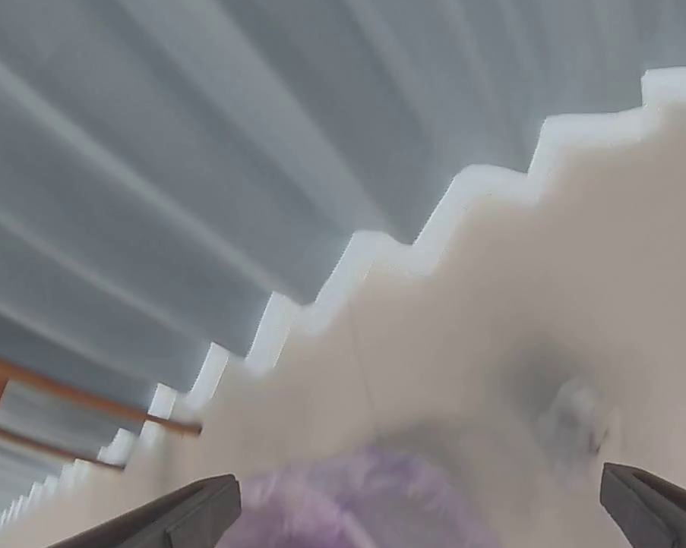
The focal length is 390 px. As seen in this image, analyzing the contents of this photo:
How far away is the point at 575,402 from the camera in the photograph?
0.997 ft

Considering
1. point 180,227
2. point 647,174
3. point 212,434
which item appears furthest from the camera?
point 212,434

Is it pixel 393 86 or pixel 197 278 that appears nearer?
pixel 393 86

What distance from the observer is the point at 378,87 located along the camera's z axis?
49.2cm

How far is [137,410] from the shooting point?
663mm

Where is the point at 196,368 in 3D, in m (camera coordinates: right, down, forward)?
(-0.315, 0.196, 0.817)

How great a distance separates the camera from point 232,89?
47.2 cm

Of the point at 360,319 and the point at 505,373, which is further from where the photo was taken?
the point at 360,319

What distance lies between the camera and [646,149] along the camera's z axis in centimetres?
44.6

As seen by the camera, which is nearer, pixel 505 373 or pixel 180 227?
pixel 505 373

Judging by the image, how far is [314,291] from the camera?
0.681 meters

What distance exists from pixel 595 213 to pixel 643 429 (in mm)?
290

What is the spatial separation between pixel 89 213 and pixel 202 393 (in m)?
0.438

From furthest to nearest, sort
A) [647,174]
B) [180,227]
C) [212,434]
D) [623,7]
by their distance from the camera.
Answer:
[212,434] → [180,227] → [647,174] → [623,7]

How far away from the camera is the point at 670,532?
0.165 feet

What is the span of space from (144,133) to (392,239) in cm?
41.4

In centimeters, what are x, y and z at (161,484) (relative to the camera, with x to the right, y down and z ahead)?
(-40.4, 43.8, 75.9)

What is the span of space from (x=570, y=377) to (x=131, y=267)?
0.624m

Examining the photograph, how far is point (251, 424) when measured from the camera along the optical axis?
673 millimetres

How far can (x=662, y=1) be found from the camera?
1.185ft

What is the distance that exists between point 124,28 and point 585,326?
65.3 cm

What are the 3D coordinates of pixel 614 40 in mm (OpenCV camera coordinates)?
(347, -323, 400)

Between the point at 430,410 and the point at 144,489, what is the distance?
2.347 ft
